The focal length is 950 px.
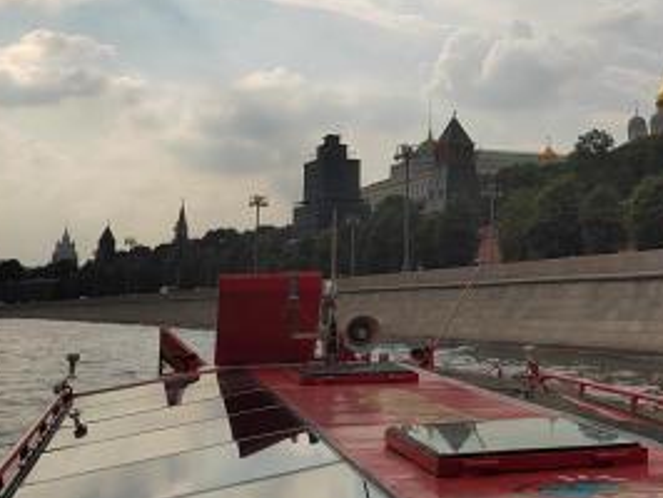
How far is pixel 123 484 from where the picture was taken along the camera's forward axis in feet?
24.8

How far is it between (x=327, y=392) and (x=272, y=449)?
4.20 m

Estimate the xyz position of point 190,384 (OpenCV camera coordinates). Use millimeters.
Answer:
(-1908, 1871, 14127)

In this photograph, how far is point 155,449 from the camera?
877 cm

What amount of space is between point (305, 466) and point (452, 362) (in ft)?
91.2

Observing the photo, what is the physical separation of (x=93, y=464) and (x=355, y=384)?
4625mm

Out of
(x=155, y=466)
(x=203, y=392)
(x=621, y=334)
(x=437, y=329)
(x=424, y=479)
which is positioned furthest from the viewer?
(x=437, y=329)

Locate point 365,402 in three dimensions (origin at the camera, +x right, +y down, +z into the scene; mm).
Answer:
(414, 1714, 11024)

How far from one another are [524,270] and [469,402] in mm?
34195

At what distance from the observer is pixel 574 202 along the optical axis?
7516cm

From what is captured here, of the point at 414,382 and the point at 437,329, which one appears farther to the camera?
the point at 437,329

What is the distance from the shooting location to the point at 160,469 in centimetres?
775

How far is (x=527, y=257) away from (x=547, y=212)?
15.3 feet

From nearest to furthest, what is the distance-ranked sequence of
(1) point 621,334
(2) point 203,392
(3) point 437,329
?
(2) point 203,392, (1) point 621,334, (3) point 437,329

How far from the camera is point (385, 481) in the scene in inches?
239

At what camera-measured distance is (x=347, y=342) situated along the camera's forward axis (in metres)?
14.1

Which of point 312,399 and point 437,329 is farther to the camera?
point 437,329

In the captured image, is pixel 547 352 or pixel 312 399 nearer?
pixel 312 399

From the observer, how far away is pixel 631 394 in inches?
414

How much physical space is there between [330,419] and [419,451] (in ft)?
9.49

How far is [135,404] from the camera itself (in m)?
12.7

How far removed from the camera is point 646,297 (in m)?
33.5

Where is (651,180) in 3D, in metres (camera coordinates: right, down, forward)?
(22.76, -4.73, 64.90)
